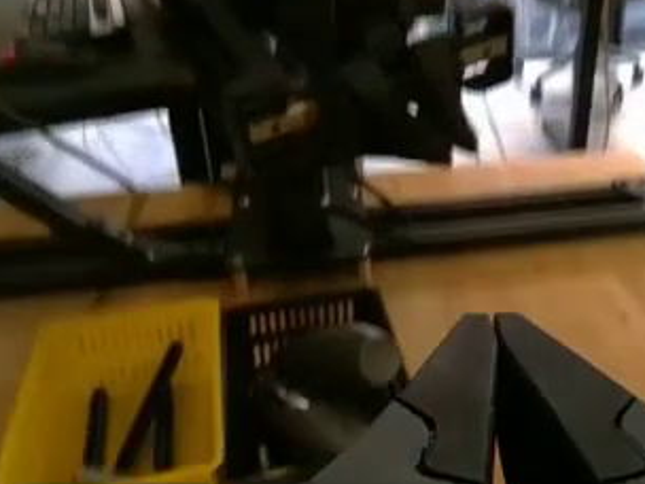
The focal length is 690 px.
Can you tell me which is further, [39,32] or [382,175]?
[39,32]

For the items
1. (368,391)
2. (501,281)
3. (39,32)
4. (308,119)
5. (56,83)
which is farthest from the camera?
(39,32)

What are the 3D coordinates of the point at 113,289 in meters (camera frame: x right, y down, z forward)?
(-0.174, 0.040, 0.623)

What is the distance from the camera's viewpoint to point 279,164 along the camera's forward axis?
15.76 inches

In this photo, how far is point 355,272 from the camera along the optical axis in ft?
1.990

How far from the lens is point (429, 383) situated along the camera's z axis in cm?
7.7

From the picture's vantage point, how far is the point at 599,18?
2287mm

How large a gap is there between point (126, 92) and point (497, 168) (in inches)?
18.99

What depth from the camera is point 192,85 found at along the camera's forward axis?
0.932 meters

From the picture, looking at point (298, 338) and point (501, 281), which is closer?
point (298, 338)

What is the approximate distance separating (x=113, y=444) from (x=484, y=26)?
351 mm

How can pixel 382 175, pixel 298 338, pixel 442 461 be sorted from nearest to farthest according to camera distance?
pixel 442 461, pixel 298 338, pixel 382 175

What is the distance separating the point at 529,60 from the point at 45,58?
9.786 feet

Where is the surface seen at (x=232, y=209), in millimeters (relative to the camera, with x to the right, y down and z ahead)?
(-83, -32, 686)

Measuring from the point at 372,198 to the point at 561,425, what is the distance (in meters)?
0.622

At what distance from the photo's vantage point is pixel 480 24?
1.311 feet

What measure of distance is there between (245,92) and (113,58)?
66.5 centimetres

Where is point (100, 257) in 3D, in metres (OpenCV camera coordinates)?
(-0.188, 0.013, 0.636)

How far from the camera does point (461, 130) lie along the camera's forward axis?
35.2cm

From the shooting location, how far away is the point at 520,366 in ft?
0.268

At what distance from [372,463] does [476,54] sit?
1.259 ft

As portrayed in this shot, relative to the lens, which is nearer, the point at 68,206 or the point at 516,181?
the point at 68,206

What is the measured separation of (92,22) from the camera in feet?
3.324
